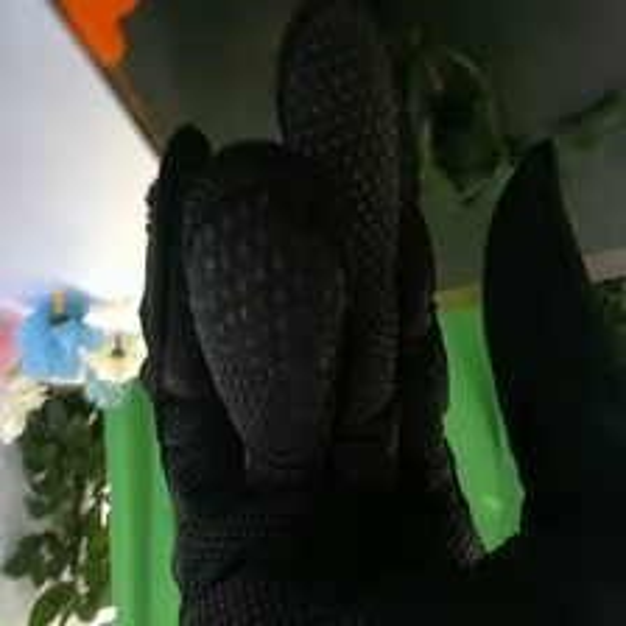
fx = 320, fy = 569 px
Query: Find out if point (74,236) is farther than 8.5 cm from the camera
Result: yep
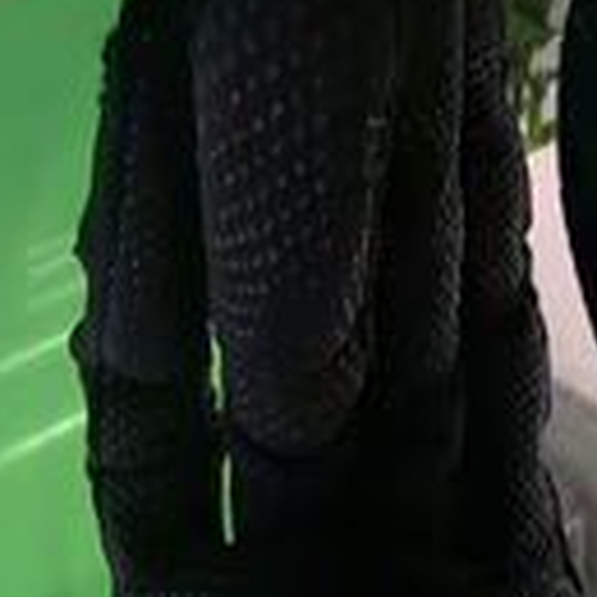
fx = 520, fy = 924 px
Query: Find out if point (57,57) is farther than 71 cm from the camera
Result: yep
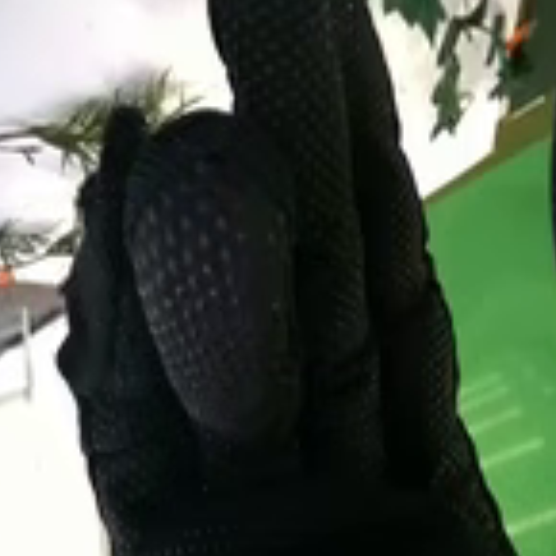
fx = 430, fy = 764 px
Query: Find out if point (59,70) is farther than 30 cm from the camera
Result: nope
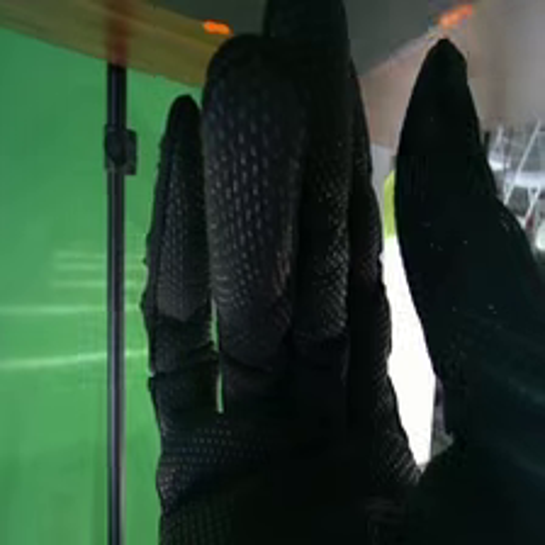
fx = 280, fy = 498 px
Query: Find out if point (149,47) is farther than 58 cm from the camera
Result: nope
